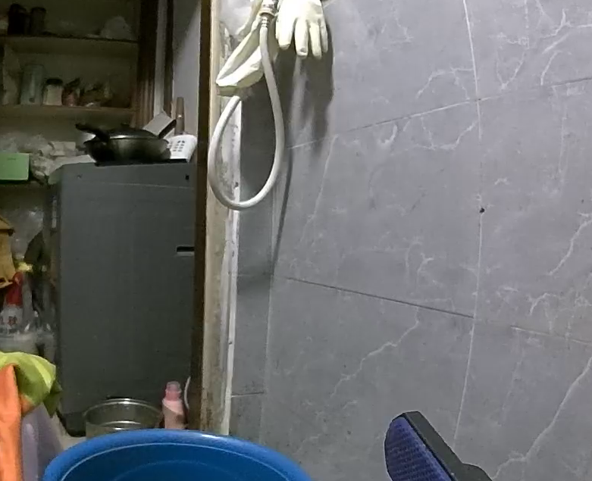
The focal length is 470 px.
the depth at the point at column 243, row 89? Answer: 96.9 cm.
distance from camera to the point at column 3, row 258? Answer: 159.9 cm.
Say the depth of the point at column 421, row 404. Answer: 66.5 cm.
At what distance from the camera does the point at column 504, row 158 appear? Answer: 56.0 cm.
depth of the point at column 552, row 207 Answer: 49.7 cm.
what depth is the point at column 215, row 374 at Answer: 107.5 cm.
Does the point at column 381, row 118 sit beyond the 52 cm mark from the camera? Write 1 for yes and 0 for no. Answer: 1
